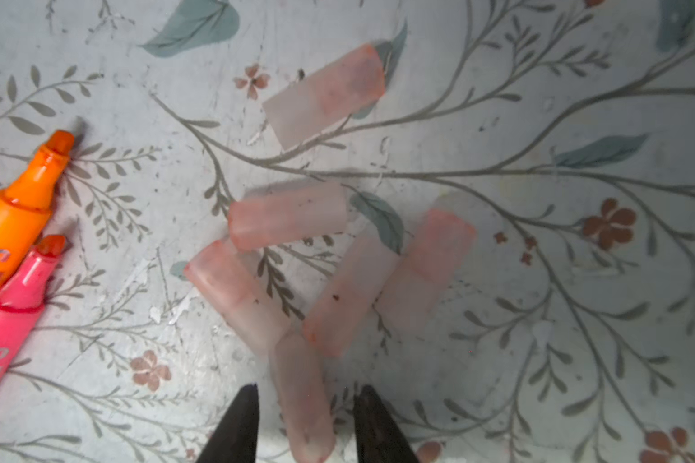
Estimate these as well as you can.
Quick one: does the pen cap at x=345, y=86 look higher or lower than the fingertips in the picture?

The pen cap at x=345, y=86 is higher in the picture.

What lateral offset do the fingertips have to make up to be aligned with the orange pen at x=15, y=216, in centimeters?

It comes to 9.4 centimeters to the left.

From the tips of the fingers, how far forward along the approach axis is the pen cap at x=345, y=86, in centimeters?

3.6 centimeters forward.

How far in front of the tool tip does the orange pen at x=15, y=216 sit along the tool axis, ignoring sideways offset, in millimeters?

24 millimeters more.

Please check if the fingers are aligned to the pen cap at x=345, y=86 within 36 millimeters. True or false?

false

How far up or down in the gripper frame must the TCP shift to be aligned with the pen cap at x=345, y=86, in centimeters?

The gripper should go 8.4 centimeters up.

